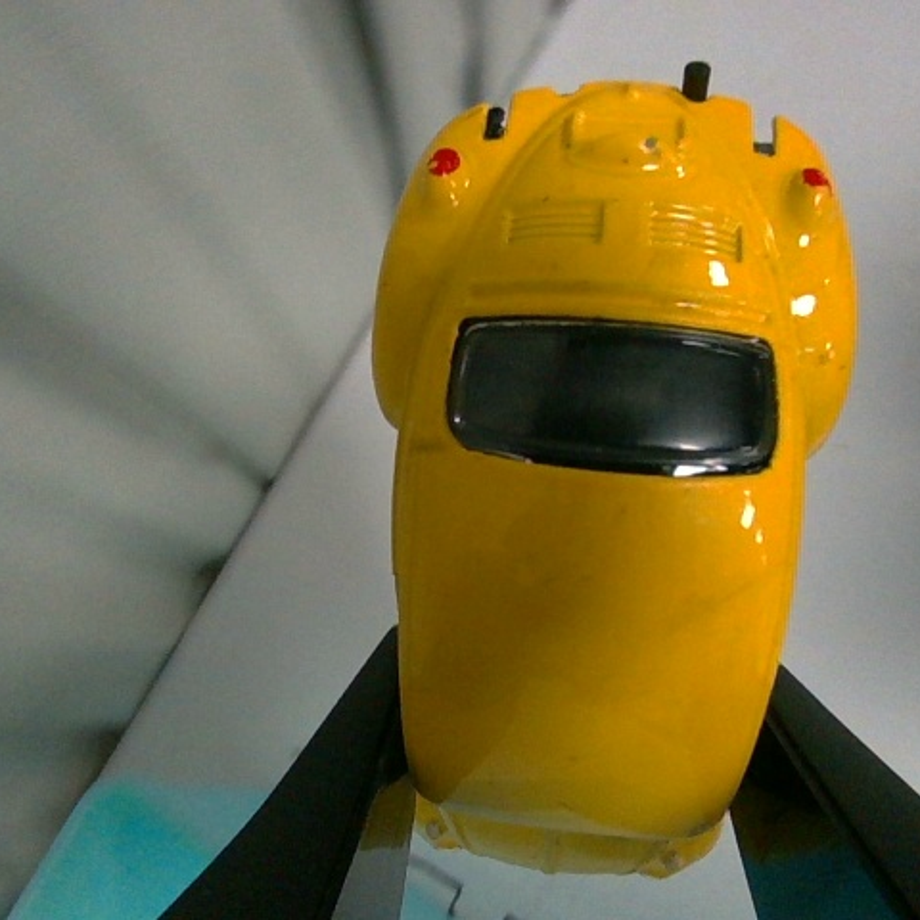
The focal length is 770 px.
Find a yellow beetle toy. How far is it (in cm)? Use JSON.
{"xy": [618, 298], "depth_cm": 6.5}
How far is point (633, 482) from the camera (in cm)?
6.2
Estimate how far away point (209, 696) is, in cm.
33.8
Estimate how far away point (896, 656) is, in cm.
29.4
